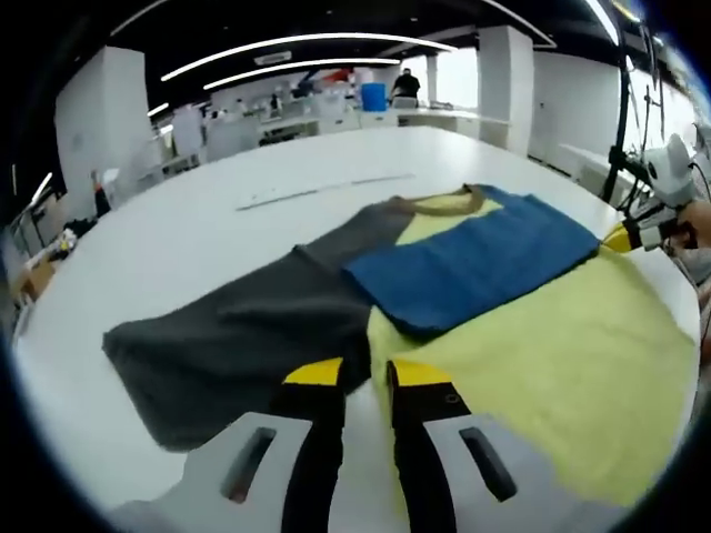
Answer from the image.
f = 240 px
1. depth from camera for the point at <257, 279>
In cm, please.
18.4 cm
2. Does the gap between the lens and the point at <419, 144> exceed 100 cm? (Y/N)
N
3. distance from camera to the point at <333, 264>, in cm?
19.2 cm
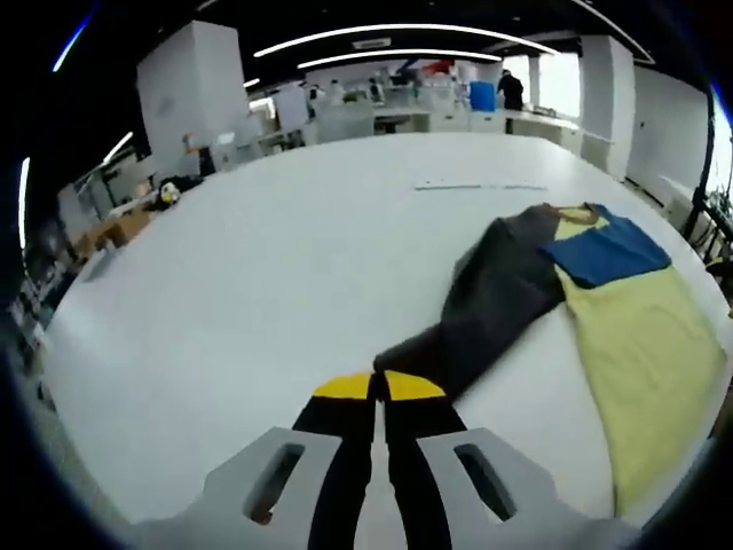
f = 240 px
4. depth from camera for the point at <426, 266>
In cm, please.
25.6 cm
5. Does the gap between the lens and the point at <427, 219> exceed 53 cm? (Y/N)
N
6. distance from camera to the point at <178, 316>, in cm?
23.5 cm
